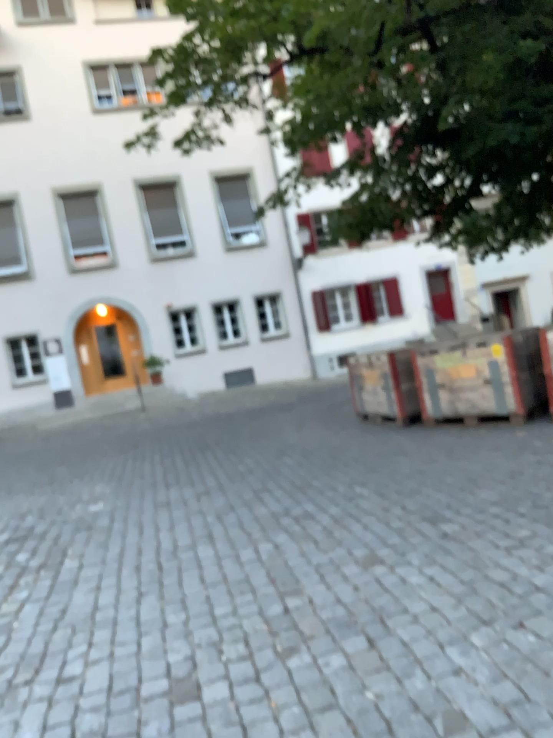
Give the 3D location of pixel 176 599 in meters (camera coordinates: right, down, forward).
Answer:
(-0.54, 1.29, 3.38)

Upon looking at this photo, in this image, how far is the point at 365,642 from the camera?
8.59 feet

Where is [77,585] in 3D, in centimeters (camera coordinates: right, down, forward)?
(-122, 138, 385)

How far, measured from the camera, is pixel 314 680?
7.91 ft

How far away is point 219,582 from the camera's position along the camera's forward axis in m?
3.54

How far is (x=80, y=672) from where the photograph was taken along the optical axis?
2768mm

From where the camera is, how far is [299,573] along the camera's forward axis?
3.48m

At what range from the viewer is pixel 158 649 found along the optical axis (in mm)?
2861

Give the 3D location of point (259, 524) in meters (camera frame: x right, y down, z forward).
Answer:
(-0.12, 1.18, 4.53)

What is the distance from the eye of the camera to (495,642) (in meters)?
2.47

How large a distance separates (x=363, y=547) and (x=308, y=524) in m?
0.68

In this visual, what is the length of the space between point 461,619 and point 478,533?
1.06 metres

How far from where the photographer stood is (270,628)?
288 centimetres

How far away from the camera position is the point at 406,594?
3018 millimetres
